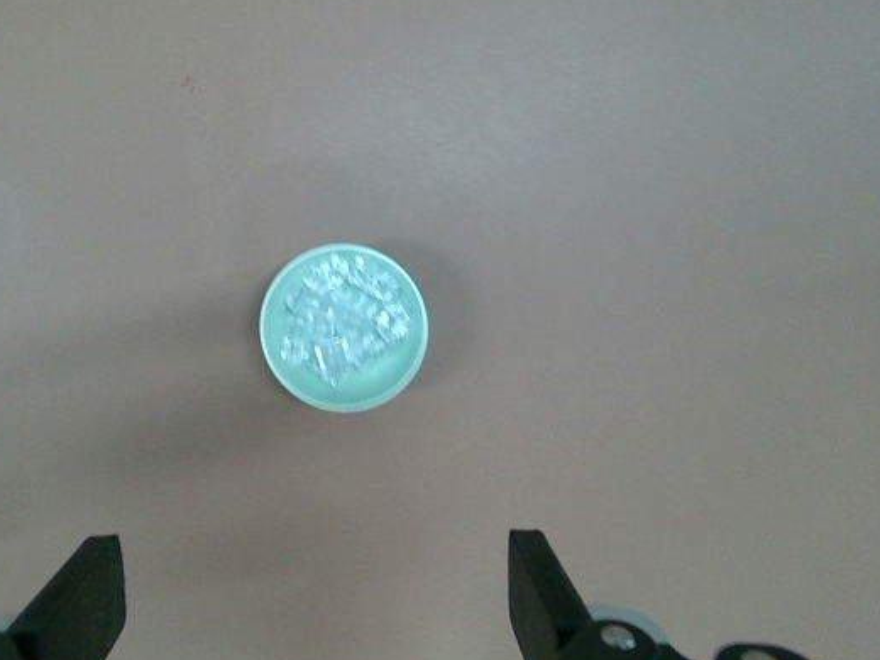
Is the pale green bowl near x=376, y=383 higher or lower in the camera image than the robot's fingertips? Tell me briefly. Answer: The pale green bowl near x=376, y=383 is higher in the camera image.
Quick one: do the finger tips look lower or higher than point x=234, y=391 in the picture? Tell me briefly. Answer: In the picture, the finger tips appear lower than point x=234, y=391.
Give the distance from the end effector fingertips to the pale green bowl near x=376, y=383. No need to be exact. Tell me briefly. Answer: The gap is 379mm.
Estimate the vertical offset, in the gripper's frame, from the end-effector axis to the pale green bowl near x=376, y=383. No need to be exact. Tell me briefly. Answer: Move 48mm down.
